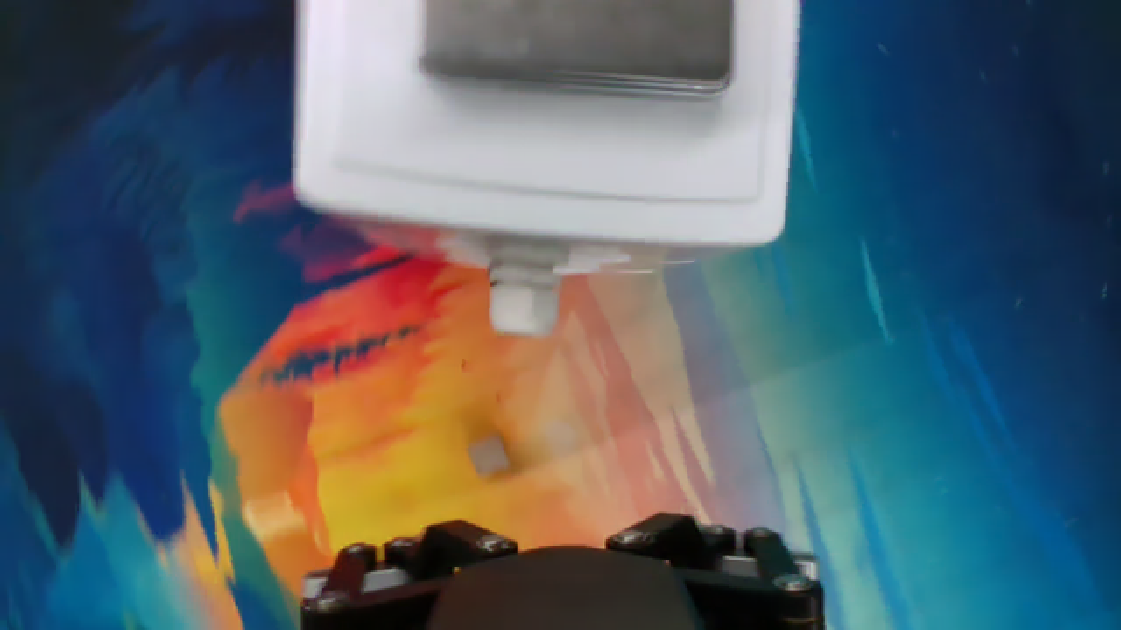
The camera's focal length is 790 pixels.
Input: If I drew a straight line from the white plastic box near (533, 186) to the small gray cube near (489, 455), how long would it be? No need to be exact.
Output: Approximately 9 inches.
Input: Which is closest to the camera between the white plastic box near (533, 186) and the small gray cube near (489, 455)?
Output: The white plastic box.
